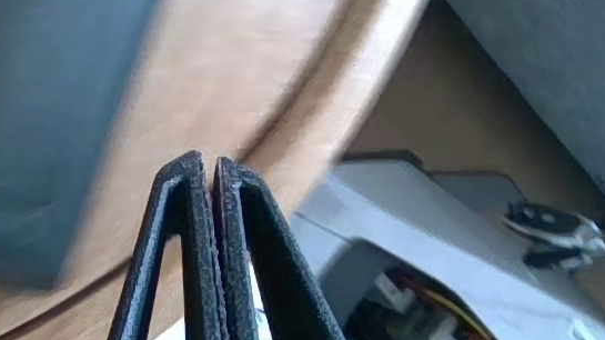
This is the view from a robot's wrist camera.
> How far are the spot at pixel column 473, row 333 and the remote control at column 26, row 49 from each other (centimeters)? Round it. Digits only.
71
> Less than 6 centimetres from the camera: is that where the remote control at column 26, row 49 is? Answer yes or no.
No
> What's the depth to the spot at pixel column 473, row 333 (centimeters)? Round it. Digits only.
78
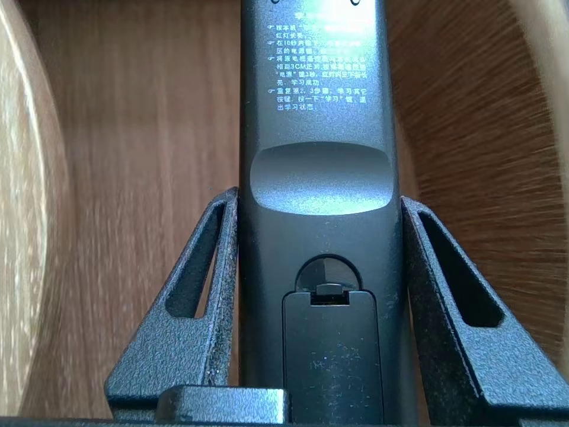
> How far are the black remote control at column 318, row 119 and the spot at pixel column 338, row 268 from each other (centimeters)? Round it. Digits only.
4
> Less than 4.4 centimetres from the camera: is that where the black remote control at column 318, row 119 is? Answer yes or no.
No
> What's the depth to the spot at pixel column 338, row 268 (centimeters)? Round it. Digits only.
9
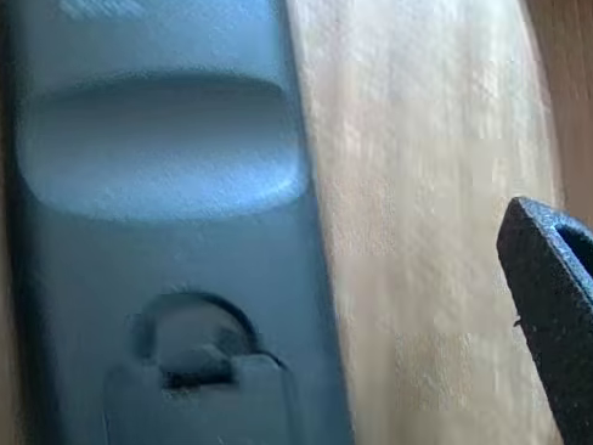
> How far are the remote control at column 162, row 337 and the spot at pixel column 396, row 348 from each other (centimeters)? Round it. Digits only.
5
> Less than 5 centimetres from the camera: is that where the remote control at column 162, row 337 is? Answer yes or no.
No
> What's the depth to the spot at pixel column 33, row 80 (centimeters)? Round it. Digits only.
10
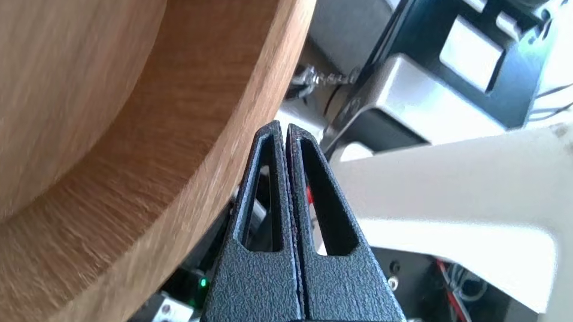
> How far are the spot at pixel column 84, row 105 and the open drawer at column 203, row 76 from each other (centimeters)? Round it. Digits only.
7
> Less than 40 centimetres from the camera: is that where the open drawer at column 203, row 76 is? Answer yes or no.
Yes
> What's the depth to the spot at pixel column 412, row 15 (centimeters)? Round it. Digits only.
37
